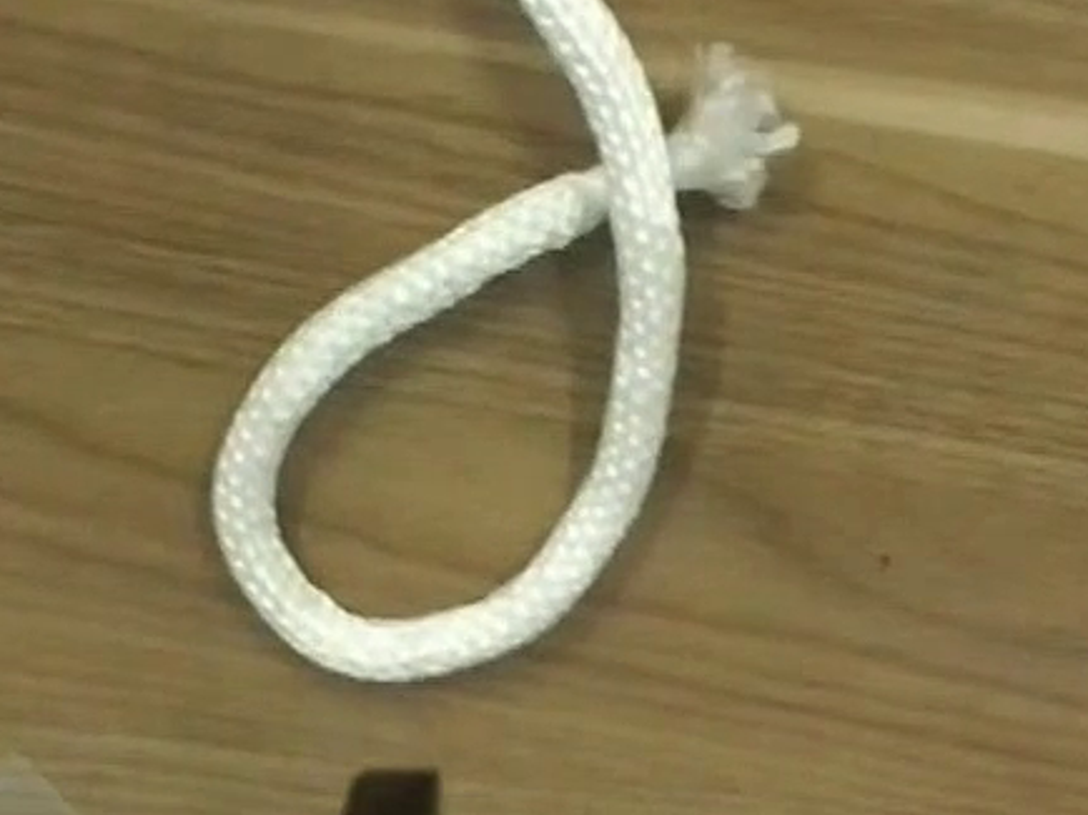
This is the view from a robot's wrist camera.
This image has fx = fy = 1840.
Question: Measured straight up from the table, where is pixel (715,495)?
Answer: Around 0.0 cm.

